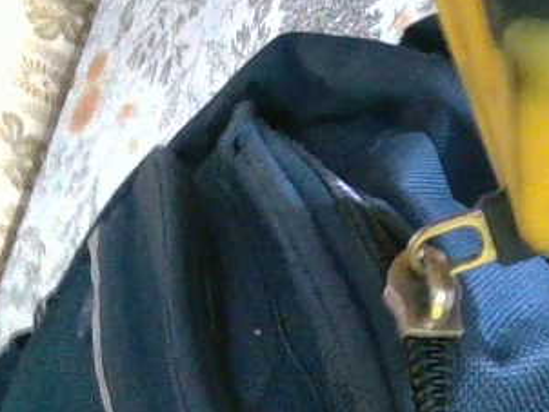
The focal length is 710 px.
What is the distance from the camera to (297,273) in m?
0.116

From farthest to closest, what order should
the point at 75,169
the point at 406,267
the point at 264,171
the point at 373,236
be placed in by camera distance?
the point at 75,169, the point at 264,171, the point at 373,236, the point at 406,267

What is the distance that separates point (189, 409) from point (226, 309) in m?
0.023

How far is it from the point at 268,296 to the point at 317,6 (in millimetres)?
303

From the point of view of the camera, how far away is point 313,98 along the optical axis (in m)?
0.172

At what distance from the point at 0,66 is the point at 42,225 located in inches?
5.99

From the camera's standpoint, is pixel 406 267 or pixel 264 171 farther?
pixel 264 171

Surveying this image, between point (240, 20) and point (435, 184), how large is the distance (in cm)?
35.7

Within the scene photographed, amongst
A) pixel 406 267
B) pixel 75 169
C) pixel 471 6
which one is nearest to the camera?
pixel 471 6

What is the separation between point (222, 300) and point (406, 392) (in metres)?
0.068

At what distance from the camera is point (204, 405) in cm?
13.8

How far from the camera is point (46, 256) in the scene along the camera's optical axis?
0.535 m

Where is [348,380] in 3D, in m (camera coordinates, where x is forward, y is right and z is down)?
(0.096, 0.010, 0.024)

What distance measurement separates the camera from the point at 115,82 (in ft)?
1.866

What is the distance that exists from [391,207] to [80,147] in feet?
1.546

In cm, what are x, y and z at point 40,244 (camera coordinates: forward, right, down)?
(54.8, -16.6, 2.9)

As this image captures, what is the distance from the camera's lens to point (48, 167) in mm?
595

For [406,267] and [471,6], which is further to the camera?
[406,267]

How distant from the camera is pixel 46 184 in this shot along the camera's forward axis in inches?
23.03

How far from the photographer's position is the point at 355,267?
4.40 inches

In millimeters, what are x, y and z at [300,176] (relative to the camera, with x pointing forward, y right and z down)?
(133, 5, -5)

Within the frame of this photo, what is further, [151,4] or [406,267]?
[151,4]

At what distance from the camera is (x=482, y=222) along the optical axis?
0.281 ft
